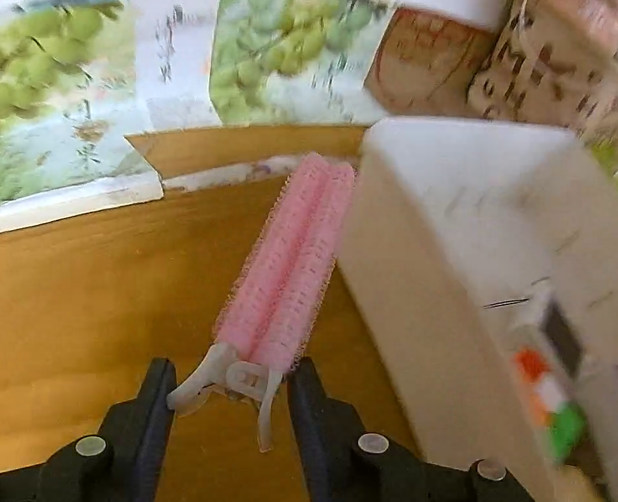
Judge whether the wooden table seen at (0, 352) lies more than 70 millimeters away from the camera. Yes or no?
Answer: Yes
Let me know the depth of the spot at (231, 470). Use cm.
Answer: 15.9 centimeters
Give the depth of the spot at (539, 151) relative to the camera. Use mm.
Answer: 299 millimeters
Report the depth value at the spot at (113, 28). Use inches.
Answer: 8.4 inches
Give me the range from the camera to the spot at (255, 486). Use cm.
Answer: 15.8 centimeters
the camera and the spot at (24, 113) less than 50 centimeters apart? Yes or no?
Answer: Yes
